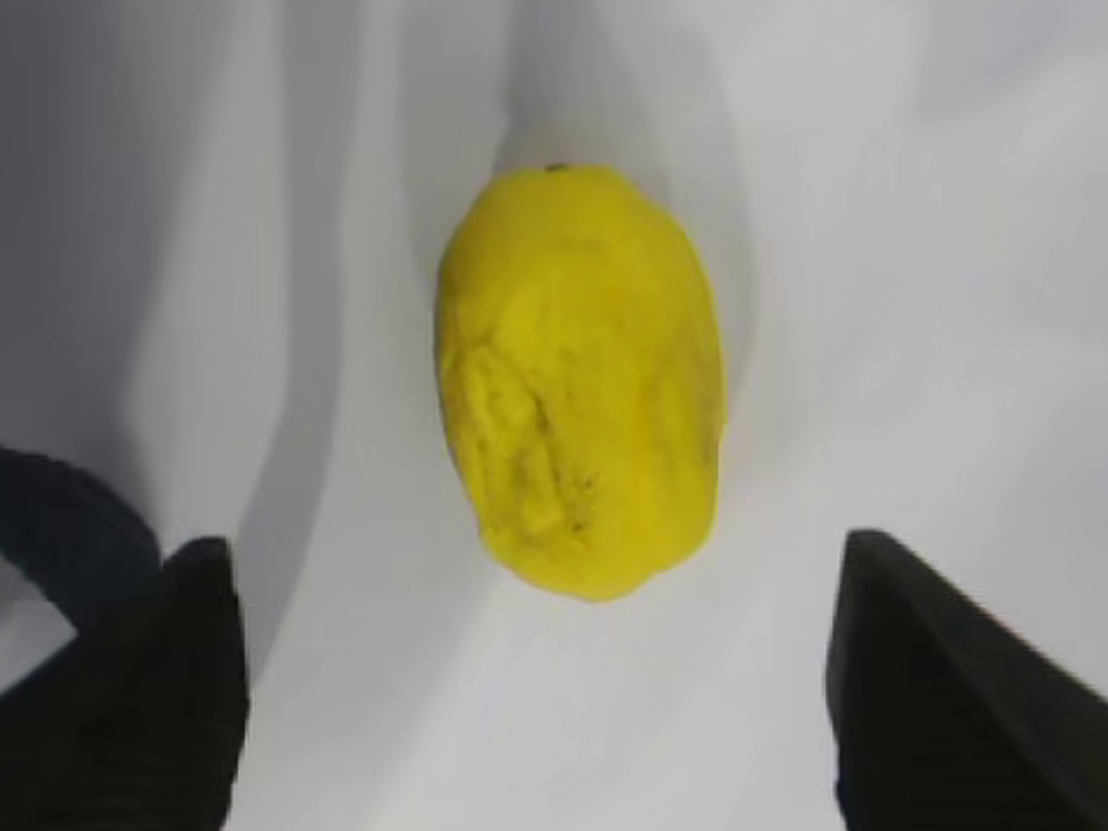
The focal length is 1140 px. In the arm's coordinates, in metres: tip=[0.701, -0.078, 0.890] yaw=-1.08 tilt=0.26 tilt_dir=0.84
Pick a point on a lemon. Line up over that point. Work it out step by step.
Lemon: at (581, 381)
Going straight down, the gripper lands at: (558, 466)
Gap right in the image ≈ 0.004 m
Gap up in the image ≈ 0.014 m
Image right, in the arm's axes = (cos(yaw), sin(yaw)) = (cos(-1.08), sin(-1.08)) = (0.471, -0.882)
Image up, in the arm's axes = (-sin(yaw), cos(yaw)) = (0.882, 0.471)
Move = gap right × image right + gap up × image up = 0.004 × (0.471, -0.882) + 0.014 × (0.882, 0.471) = (0.014, 0.003) m
Target = tip + move = (0.701, -0.078) + (0.014, 0.003) = (0.715, -0.075) m
Length of the move = √(0.014² + 0.003²) = 0.014 m
Lined up to begin with (within 0.02 m)? 0.014 < 0.02, so yes
